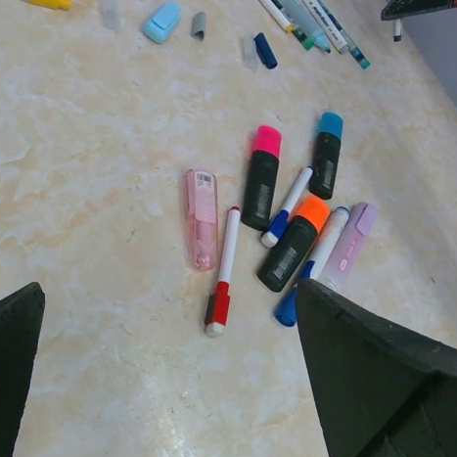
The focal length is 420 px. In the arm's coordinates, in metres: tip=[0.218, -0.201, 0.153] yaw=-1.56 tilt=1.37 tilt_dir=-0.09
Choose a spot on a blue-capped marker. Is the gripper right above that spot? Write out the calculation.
Blue-capped marker: at (279, 224)
Going straight down, the gripper lands at: (79, 359)
Gap right in the image ≈ 0.157 m
Gap up in the image ≈ 0.123 m
Image right, in the arm's axes = (cos(yaw), sin(yaw)) = (cos(-1.56), sin(-1.56)) = (0.011, -1.000)
Image up, in the arm's axes = (-sin(yaw), cos(yaw)) = (1.000, 0.011)
Move = gap right * image right + gap up * image up = 0.157 * (0.011, -1.000) + 0.123 * (1.000, 0.011) = (0.125, -0.156) m
Goal = tip + move = (0.218, -0.201) + (0.125, -0.156) = (0.343, -0.357) m
Length of the move = sqrt(0.125^2 + (-0.156)^2) = 0.200 m
Lined up (within 0.02 m)? 0.200 >= 0.02, so no
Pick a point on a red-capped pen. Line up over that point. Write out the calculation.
Red-capped pen: at (218, 300)
Going straight down, the gripper lands at: (79, 359)
Gap right in the image ≈ 0.095 m
Gap up in the image ≈ 0.047 m
Image right, in the arm's axes = (cos(yaw), sin(yaw)) = (cos(-1.56), sin(-1.56)) = (0.011, -1.000)
Image up, in the arm's axes = (-sin(yaw), cos(yaw)) = (1.000, 0.011)
Move = gap right * image right + gap up * image up = 0.095 * (0.011, -1.000) + 0.047 * (1.000, 0.011) = (0.048, -0.094) m
Goal = tip + move = (0.218, -0.201) + (0.048, -0.094) = (0.266, -0.295) m
Length of the move = sqrt(0.048^2 + (-0.094)^2) = 0.106 m
Lined up before the move (within 0.02 m)? 0.106 >= 0.02, so no
